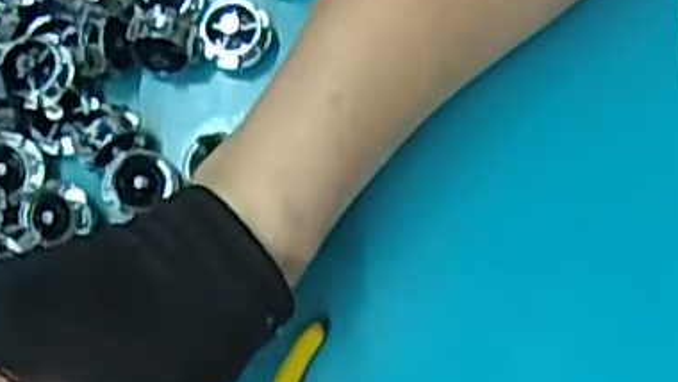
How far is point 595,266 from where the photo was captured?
0.433m

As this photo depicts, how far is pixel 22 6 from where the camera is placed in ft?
1.292

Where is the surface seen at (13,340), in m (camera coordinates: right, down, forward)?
(-0.084, 0.039, 0.290)

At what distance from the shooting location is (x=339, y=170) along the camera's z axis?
32.8 centimetres

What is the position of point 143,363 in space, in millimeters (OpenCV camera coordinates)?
(-53, 47, 303)

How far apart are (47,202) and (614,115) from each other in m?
0.211

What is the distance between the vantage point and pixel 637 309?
0.442 meters

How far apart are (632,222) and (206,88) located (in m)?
0.177

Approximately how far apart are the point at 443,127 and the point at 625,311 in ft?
0.428

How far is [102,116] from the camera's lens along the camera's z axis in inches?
14.90

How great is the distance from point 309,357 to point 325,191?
0.221 feet

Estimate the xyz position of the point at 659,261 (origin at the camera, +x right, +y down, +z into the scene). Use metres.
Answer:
(0.133, 0.029, 0.440)

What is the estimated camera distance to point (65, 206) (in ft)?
1.239

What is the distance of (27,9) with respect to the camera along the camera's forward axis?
395mm

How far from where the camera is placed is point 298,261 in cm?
32.6

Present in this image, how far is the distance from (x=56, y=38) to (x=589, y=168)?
0.668 ft

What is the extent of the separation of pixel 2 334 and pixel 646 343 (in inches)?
10.46

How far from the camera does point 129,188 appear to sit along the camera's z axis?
37.4cm
